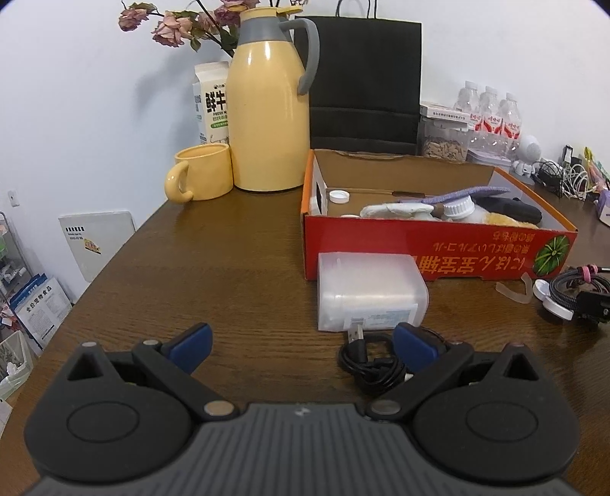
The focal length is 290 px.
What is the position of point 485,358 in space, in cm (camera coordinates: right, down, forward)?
(6.4, 3.6, 8.0)

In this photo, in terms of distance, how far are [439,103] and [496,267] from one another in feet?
1.67

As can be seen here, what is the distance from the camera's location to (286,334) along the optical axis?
219 millimetres

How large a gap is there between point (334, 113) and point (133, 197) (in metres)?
0.66

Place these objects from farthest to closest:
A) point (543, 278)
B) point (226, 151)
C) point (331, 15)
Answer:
point (331, 15) > point (226, 151) > point (543, 278)

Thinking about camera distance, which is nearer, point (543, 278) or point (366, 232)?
point (366, 232)

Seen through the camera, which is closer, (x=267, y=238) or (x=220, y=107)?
(x=267, y=238)

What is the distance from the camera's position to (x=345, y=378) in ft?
0.60

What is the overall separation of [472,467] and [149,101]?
0.85 meters

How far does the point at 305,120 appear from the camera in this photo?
1.388ft

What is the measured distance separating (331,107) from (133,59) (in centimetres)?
56.6

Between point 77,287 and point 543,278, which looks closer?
point 543,278

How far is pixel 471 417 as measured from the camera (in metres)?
0.05

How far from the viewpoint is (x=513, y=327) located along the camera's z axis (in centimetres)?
20.5

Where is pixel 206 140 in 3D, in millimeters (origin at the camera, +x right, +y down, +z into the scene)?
(-186, -217, 491)

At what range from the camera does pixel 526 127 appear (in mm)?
545

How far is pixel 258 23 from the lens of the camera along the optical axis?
32.3 cm

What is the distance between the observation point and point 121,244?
2.830 ft

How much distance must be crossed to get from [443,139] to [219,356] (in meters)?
0.56

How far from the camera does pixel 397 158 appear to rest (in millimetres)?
408

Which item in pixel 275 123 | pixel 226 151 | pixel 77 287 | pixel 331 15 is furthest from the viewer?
pixel 77 287

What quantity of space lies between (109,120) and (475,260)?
925mm

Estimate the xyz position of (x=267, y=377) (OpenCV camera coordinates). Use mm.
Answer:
(-25, 86, 186)
